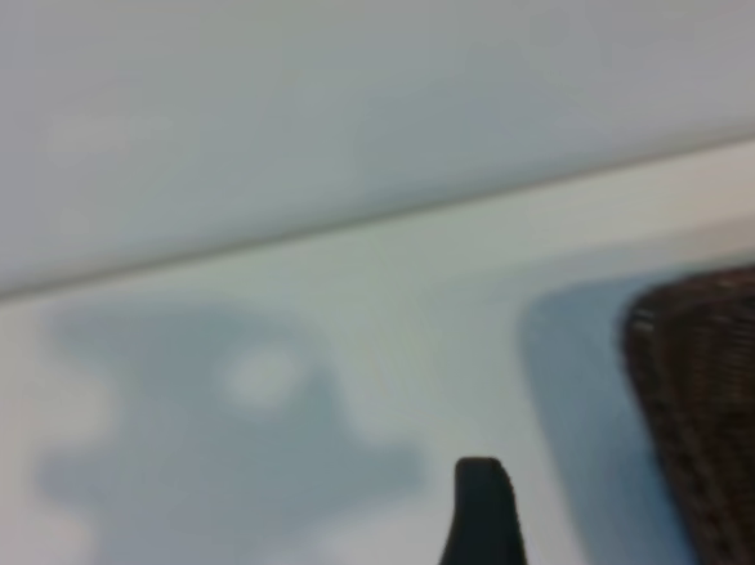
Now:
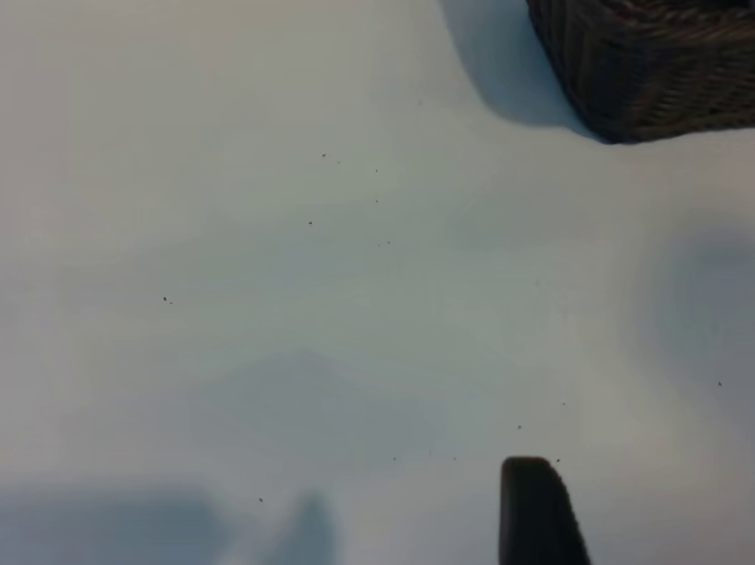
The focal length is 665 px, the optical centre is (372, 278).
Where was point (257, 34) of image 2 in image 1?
[283, 439]
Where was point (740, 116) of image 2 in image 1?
out of view
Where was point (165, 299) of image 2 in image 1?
out of view
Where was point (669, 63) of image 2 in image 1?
out of view
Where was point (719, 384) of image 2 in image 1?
out of view
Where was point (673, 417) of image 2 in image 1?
out of view
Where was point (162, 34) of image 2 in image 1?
[172, 440]
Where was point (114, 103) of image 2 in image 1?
[113, 555]
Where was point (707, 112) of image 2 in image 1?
out of view
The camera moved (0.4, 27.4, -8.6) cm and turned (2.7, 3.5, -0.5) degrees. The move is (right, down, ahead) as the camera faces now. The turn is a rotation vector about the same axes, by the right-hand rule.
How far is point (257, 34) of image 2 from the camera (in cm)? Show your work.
Match in image 1: (283, 439)
Lens distortion: small
With the camera's turn undone = (283, 439) rotated by (-2.7, -3.5, 0.5) degrees = (238, 473)
Disparity in y = 473 − 34 = 439 px
Pixels from centre = 473 − 278 = 195 px
Depth = (focal length × move down − pixels from centre × move ahead) ÷ disparity = (665 × 27.4 − 195 × (-8.6)) ÷ 439 = (18221 − (-1677)) ÷ 439 = 19898 ÷ 439 = 45.3 cm
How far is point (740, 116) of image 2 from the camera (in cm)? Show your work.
Match in image 1: out of view, so can't triangulate
Depth ≈ 39.8 cm
